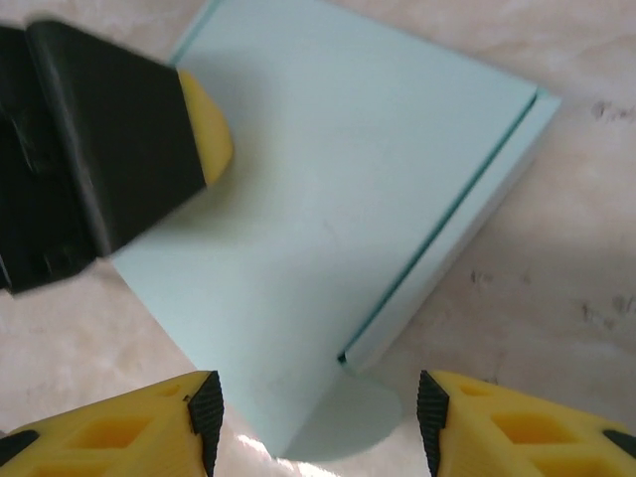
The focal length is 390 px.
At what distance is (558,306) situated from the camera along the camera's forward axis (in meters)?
0.136

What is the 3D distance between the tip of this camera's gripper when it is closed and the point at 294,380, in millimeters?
45

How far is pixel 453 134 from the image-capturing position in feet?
0.429

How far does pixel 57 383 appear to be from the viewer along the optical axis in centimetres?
21.7

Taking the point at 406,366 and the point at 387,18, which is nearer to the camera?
the point at 406,366

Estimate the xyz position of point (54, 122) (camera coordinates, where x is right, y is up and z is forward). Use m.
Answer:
(-0.066, 0.030, 0.097)

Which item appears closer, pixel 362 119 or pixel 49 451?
pixel 49 451

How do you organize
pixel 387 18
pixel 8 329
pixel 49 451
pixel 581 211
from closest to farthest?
pixel 49 451, pixel 581 211, pixel 387 18, pixel 8 329

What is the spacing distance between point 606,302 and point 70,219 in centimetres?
16.7

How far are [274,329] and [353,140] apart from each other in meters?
0.074

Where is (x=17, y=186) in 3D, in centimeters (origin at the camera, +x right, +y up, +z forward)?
(-7.2, 1.3, 9.2)

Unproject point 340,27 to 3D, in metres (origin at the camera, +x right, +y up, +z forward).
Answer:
(0.009, 0.086, 0.154)

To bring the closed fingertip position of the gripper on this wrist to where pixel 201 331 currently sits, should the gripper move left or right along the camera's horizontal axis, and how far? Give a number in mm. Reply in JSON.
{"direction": "left", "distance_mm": 46}

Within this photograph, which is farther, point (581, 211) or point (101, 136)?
point (581, 211)

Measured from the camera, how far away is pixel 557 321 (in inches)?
5.30

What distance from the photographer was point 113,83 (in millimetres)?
102

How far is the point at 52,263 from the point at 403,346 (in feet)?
0.393

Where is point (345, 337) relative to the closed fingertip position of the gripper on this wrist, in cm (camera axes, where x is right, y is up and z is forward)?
(0.8, 0.3, 3.8)

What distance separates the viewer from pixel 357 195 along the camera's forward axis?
139 millimetres

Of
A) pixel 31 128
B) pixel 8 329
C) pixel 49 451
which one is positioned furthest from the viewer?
pixel 8 329

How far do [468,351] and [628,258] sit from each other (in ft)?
0.203

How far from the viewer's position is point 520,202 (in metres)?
0.148

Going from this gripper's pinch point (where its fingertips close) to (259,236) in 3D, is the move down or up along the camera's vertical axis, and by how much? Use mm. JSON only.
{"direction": "up", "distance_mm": 38}

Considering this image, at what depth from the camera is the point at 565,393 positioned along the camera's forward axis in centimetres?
12.9

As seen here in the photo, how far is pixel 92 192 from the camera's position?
98 millimetres

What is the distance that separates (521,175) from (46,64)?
153 millimetres

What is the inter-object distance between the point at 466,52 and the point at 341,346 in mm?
136
